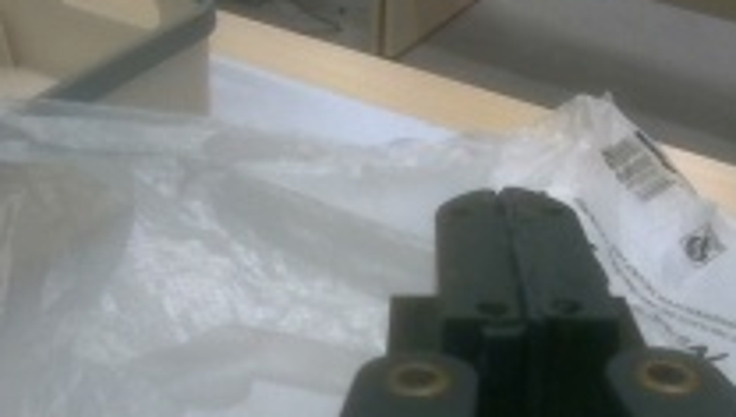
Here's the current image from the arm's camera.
Which is further into the scene, point (429, 365) or point (511, 90)?
It's point (511, 90).
Which is further into the scene, point (734, 256) or point (635, 54)?
It's point (635, 54).
Checking: how far is point (422, 1) from my camera right now?
Around 2.0 metres.
How far does point (429, 365) sit from point (727, 86)?
About 2.2 metres, straight-line.
Work out how far point (458, 40) is from the camera's viewpoint.
Roughly 2.1 metres from the viewpoint.
